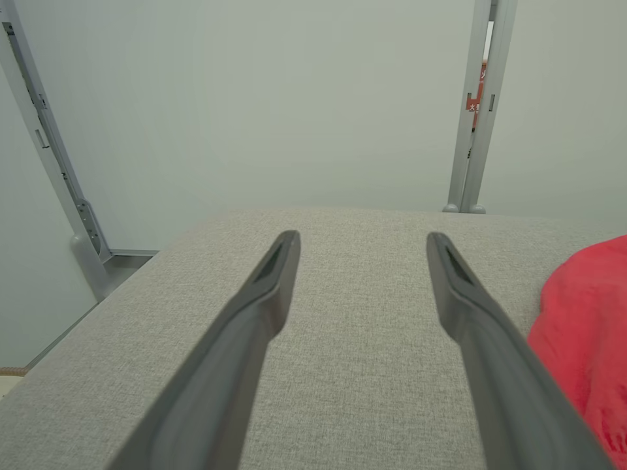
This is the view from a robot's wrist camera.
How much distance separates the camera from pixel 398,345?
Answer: 0.246 metres from the camera.
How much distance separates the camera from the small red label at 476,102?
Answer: 0.634 metres from the camera.
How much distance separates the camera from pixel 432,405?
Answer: 0.205 metres from the camera.
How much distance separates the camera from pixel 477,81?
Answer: 0.614 metres from the camera.
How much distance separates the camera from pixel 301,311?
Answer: 0.289 metres from the camera.
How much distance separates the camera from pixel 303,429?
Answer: 0.206 metres from the camera.
